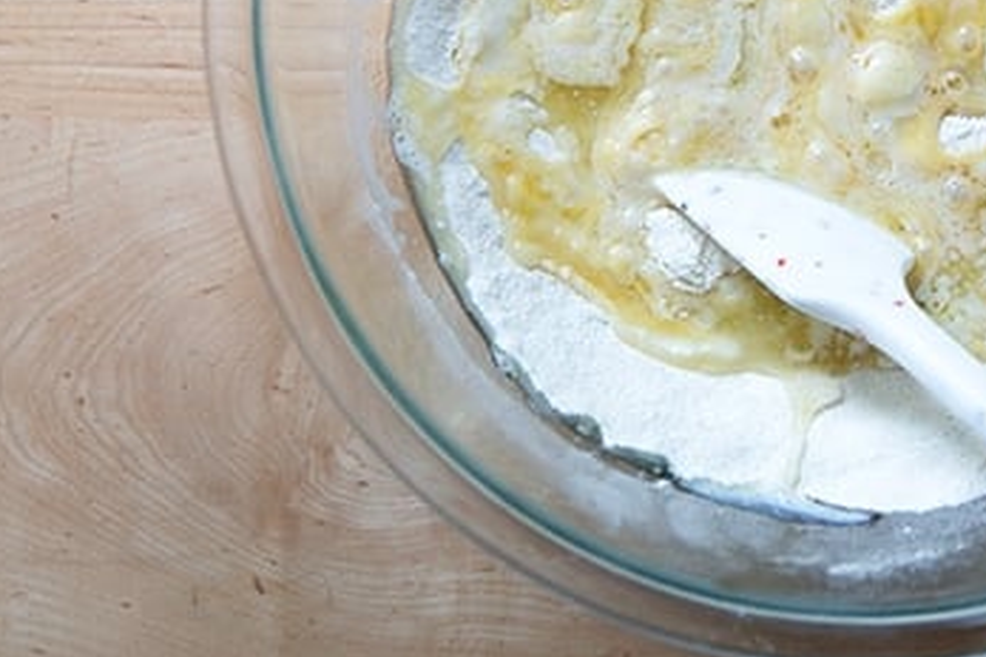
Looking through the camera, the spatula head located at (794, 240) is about 0.58 m away.
